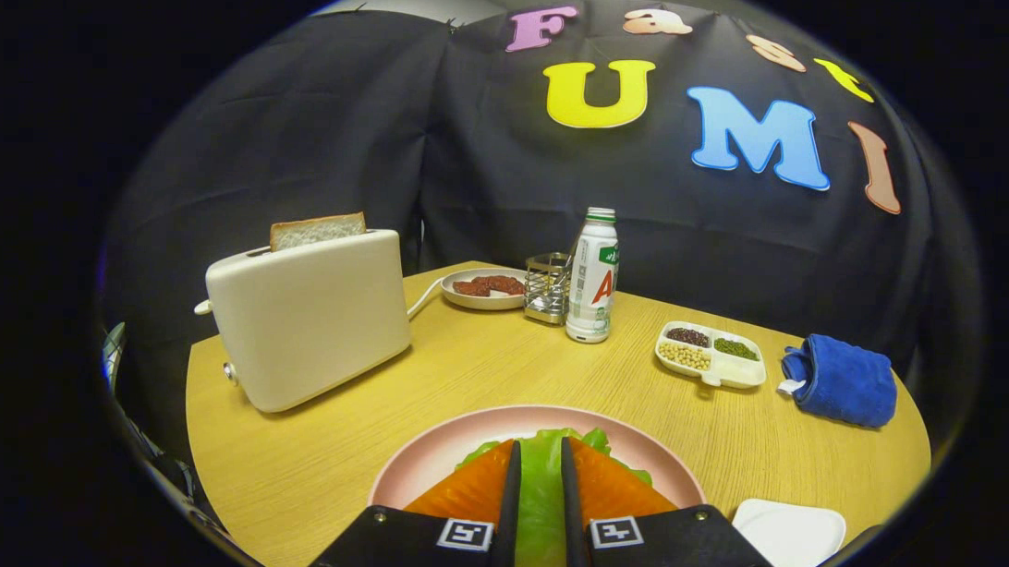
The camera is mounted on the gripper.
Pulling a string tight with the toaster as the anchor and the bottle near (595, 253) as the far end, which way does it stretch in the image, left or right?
right
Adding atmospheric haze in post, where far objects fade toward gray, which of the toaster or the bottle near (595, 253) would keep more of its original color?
the toaster
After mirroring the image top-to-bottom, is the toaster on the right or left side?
left
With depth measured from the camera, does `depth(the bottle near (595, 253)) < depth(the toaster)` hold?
no
